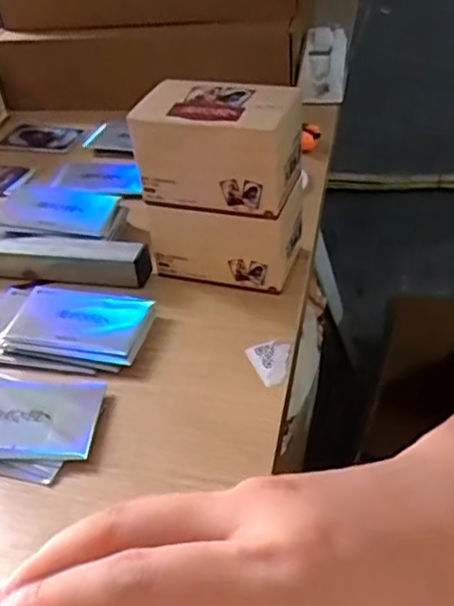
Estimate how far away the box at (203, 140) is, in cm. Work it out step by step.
Edges: (132, 148), (301, 148)
Actual size: about 11.4 cm
Apparent size = 301 - 132 = 169 px
Focal length: about 630 px
Depth = focal length * actual size / apparent size = 630 * 11.4 / 169 = 42.5 cm
